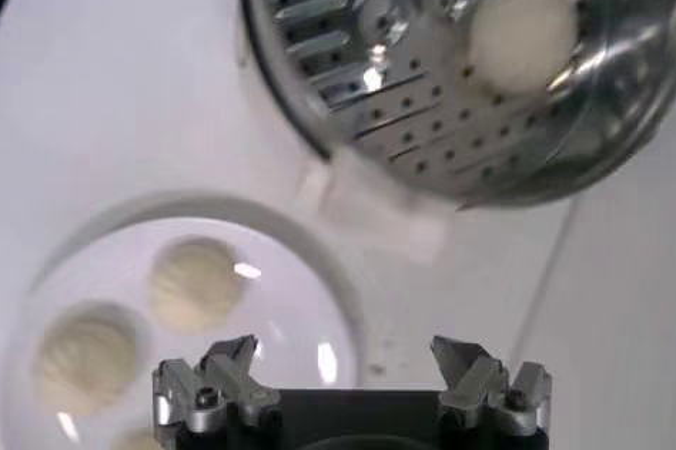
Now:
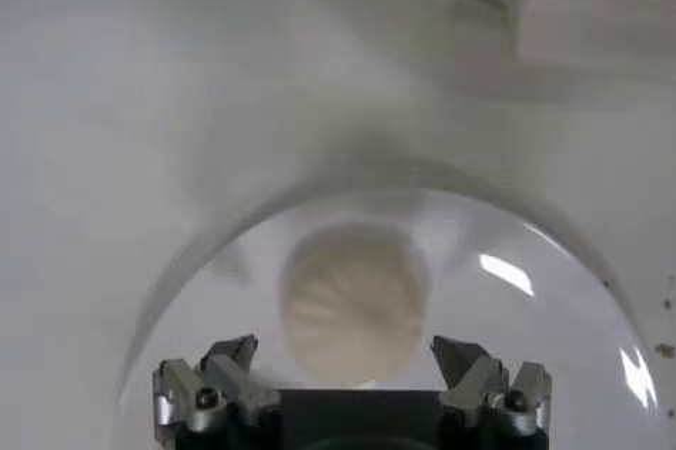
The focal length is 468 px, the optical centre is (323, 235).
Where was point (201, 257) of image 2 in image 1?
[105, 225]
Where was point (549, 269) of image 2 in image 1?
[315, 301]
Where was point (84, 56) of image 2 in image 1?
[67, 68]
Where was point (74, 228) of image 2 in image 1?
[24, 180]
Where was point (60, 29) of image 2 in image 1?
[55, 44]
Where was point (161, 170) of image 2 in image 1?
[96, 162]
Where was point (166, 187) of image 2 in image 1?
[95, 174]
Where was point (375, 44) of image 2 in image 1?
[263, 129]
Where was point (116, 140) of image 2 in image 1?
[71, 132]
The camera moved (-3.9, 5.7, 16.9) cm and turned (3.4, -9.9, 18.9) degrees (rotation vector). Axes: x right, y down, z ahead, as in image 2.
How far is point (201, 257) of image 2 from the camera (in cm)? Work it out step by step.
In image 1: (105, 225)
Lens distortion: small
Without the rotation = (105, 225) rotated by (-3.4, 9.9, -18.9) degrees = (207, 307)
Parallax in y = 307 - 257 = 50 px
Pixels from centre = 307 - 235 = 72 px
Depth = (focal length * move down - pixels from centre * move ahead) / parallax = (468 * 5.7 - 72 * 16.9) / 50 = (2667.6 - 1216.8) / 50 = 1450.8 / 50 = 29.0 cm
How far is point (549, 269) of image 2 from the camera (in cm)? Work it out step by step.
In image 1: (315, 301)
Lens distortion: small
Without the rotation = (315, 301) rotated by (-3.4, 9.9, -18.9) degrees = (423, 316)
Parallax in x = 423 - 549 = -126 px
Pixels from centre = 423 - 323 = 100 px
Depth = (focal length * move right - pixels from centre * move ahead) / parallax = (468 * (-3.9) - 100 * 16.9) / (-126) = (-1825.2 - 1690) / (-126) = -3515.2 / (-126) = 27.9 cm
